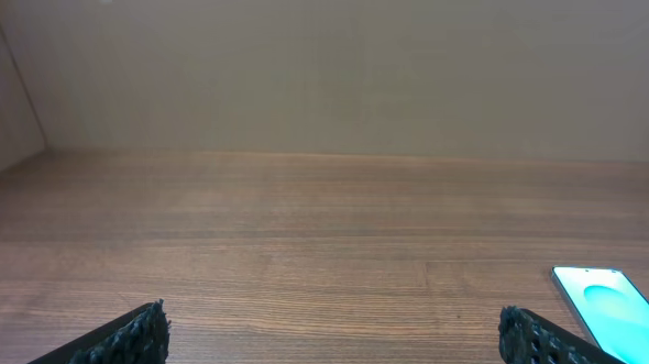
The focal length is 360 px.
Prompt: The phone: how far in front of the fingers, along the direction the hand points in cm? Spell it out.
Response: fifteen centimetres

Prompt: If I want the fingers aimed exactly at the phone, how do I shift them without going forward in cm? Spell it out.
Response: right twenty-four centimetres, then down sixteen centimetres

